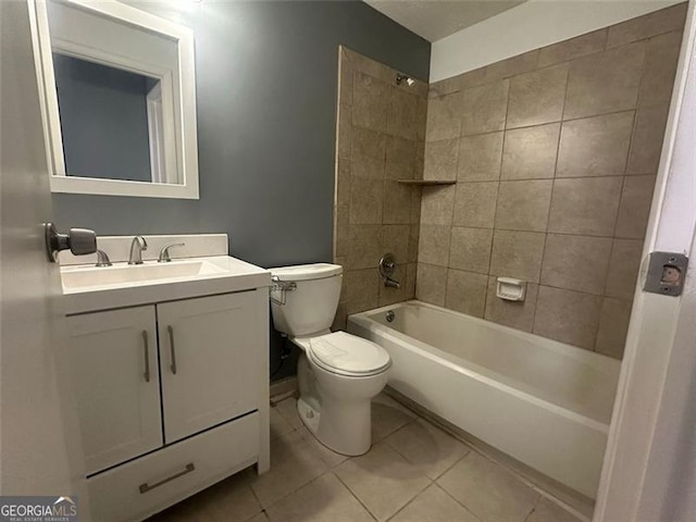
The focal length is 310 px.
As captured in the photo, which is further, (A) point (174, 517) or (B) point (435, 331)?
(B) point (435, 331)

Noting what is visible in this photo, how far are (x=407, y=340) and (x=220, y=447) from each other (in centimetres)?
103

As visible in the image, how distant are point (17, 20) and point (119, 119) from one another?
96cm

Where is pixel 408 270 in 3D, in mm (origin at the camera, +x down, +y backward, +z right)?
(73, -2412, 476)

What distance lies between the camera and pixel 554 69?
1.70 metres

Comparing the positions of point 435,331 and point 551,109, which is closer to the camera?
point 551,109

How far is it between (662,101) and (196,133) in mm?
2141

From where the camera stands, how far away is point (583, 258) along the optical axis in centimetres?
167

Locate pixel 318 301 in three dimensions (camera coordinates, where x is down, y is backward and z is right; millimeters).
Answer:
(218, -1634, -160)

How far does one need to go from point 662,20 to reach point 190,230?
2.36m

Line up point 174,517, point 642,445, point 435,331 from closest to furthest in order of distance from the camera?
point 642,445 < point 174,517 < point 435,331

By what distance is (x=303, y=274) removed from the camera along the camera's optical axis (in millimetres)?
1558

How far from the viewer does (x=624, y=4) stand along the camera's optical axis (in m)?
1.47

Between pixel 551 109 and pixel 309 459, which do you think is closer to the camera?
pixel 309 459

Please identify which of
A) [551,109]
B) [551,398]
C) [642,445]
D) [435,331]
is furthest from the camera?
[435,331]

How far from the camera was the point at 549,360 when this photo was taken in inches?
70.2

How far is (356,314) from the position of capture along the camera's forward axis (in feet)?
6.85

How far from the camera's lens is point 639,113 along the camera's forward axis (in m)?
1.46

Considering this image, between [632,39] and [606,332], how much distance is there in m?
1.44

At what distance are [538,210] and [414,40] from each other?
1.44 metres

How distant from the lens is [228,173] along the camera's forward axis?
1.52m

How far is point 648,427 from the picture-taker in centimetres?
43

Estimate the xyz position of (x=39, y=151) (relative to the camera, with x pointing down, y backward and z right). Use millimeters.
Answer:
(-196, -549, -553)
